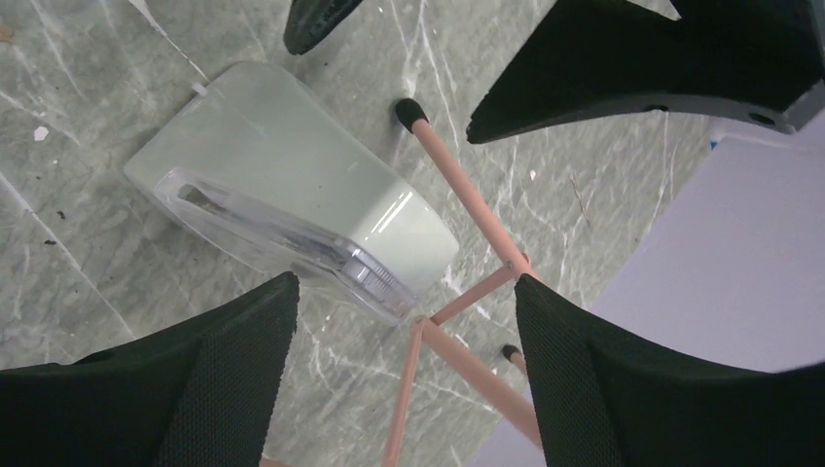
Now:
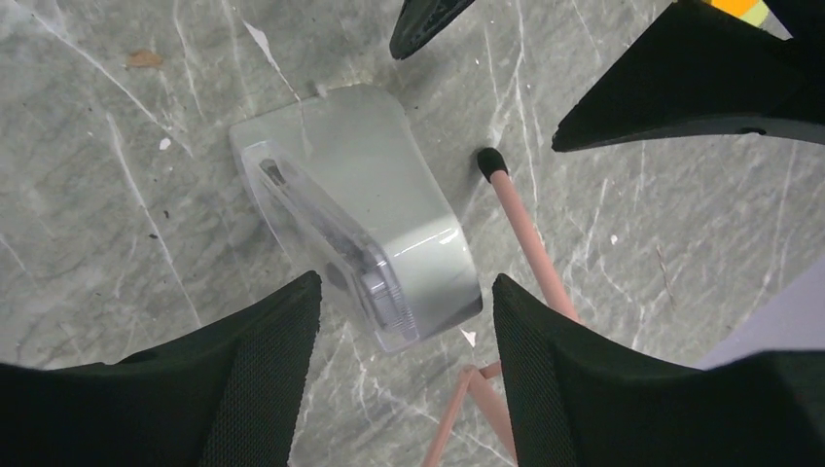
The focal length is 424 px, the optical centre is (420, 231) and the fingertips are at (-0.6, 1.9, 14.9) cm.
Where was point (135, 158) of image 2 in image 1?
[5, 153]
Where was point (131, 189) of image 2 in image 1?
[9, 191]
